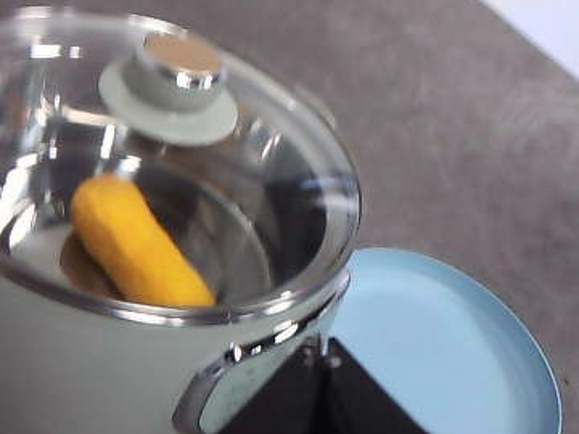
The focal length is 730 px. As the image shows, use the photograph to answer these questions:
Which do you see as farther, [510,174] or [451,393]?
[510,174]

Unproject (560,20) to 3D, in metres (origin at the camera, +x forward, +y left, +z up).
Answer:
(1.465, -0.551, 0.401)

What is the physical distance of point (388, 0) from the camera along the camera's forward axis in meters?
1.017

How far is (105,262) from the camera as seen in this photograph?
1.339 ft

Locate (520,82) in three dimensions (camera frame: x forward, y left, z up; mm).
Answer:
(971, -311, 181)

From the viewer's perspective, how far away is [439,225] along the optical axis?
66.2cm

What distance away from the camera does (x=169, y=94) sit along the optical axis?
1.147 feet

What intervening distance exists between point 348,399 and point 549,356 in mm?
526

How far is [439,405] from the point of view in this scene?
1.622ft

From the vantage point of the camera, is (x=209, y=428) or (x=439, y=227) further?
(x=439, y=227)

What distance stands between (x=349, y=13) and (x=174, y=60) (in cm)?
63.2

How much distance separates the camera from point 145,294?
0.387 meters

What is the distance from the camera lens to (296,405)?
4.05 inches

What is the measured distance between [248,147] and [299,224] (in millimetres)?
64

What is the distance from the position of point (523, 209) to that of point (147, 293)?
46.9 centimetres

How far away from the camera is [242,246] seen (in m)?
0.479

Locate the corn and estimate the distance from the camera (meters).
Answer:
[140, 245], 0.400 meters

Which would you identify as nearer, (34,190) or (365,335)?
(34,190)
